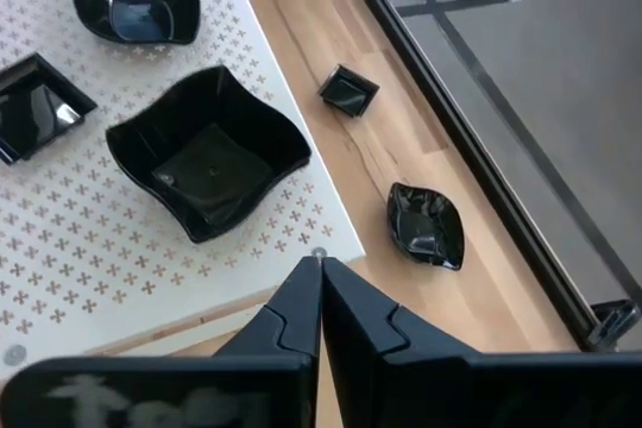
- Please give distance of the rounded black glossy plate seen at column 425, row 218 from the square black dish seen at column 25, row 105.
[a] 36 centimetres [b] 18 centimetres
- a
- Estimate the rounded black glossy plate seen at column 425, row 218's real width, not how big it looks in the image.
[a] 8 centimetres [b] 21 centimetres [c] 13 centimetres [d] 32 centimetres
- a
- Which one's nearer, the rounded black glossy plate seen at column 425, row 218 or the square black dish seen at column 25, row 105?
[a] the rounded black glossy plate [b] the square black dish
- b
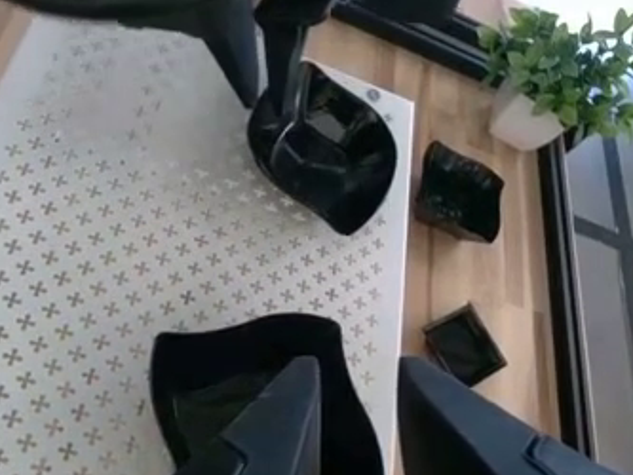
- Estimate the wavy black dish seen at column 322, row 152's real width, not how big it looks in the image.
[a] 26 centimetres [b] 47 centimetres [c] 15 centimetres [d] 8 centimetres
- d
